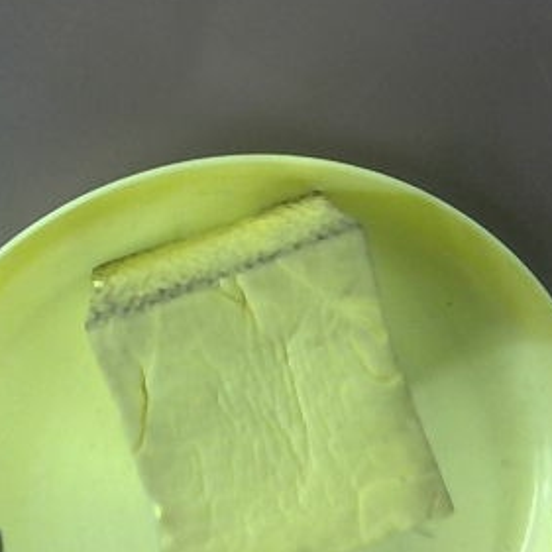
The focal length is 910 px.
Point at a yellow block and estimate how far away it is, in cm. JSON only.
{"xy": [266, 399], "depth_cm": 17.7}
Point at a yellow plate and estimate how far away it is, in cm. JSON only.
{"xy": [519, 525], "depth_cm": 24.9}
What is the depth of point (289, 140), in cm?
23.2
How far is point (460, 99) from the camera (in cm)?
23.5
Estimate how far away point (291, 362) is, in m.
0.176
